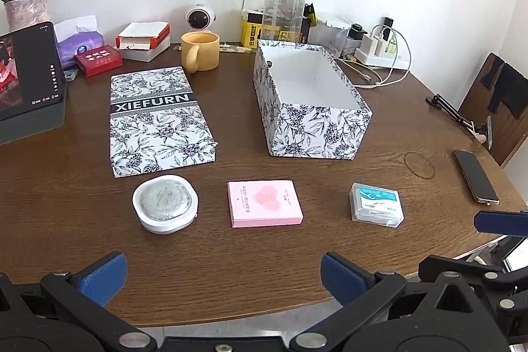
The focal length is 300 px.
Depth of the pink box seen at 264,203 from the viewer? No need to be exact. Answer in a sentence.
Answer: It's roughly 39 centimeters from the lens.
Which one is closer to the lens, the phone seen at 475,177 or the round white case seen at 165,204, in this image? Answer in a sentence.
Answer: I'd say the round white case.
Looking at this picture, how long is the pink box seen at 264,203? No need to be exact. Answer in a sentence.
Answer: It's 9 centimeters long.
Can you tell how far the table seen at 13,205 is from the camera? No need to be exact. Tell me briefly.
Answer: Close to 38 centimeters.
